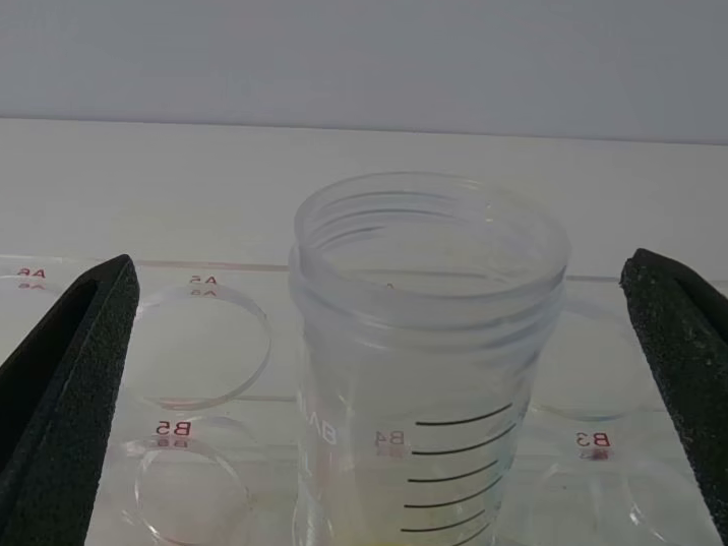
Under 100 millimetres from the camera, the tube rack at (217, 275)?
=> No
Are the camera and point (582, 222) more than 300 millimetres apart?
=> Yes
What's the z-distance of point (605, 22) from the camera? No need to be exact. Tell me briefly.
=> Around 427 millimetres.
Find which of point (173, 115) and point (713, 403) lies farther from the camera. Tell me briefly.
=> Point (173, 115).
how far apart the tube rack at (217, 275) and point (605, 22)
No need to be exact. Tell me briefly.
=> About 291 millimetres.
